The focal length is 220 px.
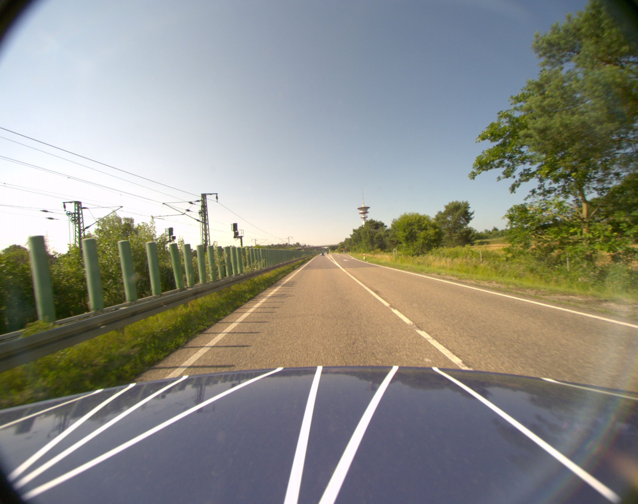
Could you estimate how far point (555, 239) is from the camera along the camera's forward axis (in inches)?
348

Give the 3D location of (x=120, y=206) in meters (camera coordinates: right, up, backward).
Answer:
(-21.28, 5.12, -23.91)

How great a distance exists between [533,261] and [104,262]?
747 inches

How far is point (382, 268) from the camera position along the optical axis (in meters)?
17.5

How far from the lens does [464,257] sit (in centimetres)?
1610

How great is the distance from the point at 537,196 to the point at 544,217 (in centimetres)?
119

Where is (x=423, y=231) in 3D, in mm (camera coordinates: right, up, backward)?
(9895, 2220, -21431)

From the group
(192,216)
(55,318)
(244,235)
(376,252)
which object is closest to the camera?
(55,318)

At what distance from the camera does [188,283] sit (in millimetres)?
6286

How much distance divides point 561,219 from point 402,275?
7.48 metres

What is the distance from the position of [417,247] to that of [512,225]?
1302 centimetres

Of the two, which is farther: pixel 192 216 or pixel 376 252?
pixel 376 252

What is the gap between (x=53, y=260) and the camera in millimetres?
6451

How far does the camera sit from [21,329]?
4.07 metres

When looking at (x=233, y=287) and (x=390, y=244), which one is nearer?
(x=233, y=287)

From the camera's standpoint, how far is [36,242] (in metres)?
78.8

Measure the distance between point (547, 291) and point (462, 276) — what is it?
4536mm

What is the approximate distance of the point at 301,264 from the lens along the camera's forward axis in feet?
92.9

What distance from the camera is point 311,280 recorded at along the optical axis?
505 inches

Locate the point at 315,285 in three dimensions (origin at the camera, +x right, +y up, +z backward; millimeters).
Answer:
(-248, -1535, -11090)

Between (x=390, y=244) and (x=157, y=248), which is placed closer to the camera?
(x=157, y=248)

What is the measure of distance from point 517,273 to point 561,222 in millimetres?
2923

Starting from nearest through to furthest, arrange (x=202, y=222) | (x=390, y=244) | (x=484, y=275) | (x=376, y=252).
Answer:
(x=484, y=275)
(x=202, y=222)
(x=376, y=252)
(x=390, y=244)
